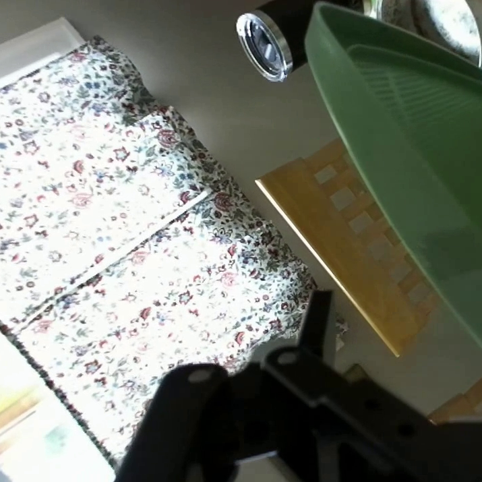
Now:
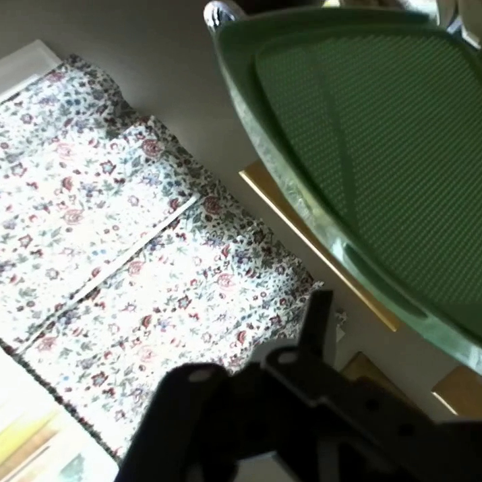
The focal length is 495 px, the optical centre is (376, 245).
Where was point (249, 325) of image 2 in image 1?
[248, 327]
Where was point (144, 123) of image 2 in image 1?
[162, 113]
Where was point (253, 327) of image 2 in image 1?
[252, 329]
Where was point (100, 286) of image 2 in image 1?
[102, 273]
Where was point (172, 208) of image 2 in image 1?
[182, 201]
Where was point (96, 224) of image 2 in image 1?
[104, 210]
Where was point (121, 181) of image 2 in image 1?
[133, 169]
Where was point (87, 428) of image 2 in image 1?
[76, 416]
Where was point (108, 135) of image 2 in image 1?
[124, 121]
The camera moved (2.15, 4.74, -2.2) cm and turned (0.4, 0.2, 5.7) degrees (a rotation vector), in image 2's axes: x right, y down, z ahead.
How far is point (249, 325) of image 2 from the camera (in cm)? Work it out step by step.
In image 1: (248, 327)
Lens distortion: small
With the camera's turn undone = (248, 327) rotated by (-0.4, -0.2, -5.7) degrees = (255, 343)
Shift in y = 343 - 325 = 18 px
Pixels from centre = 343 - 245 = 98 px
Depth = (focal length * move down - pixels from centre * move ahead) / shift = (495 * 4.74 - 98 * (-2.2)) / 18 = (2346.3 - (-215.6)) / 18 = 2561.9 / 18 = 142.3 cm
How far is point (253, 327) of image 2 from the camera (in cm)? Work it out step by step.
In image 1: (252, 329)
Lens distortion: small
With the camera's turn undone = (252, 329) rotated by (-0.4, -0.2, -5.7) degrees = (259, 345)
Shift in y = 345 - 327 = 18 px
Pixels from centre = 345 - 245 = 100 px
Depth = (focal length * move down - pixels from centre * move ahead) / shift = (495 * 4.74 - 100 * (-2.2)) / 18 = (2346.3 - (-220)) / 18 = 2566.3 / 18 = 142.6 cm
